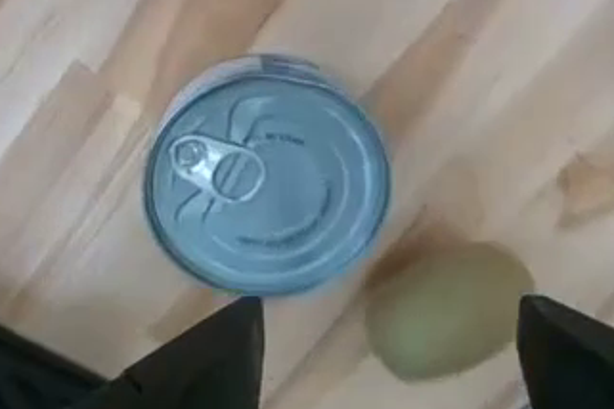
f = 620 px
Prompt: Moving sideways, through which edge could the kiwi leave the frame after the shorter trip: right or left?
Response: Right.

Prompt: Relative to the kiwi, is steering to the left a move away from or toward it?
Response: Away from.

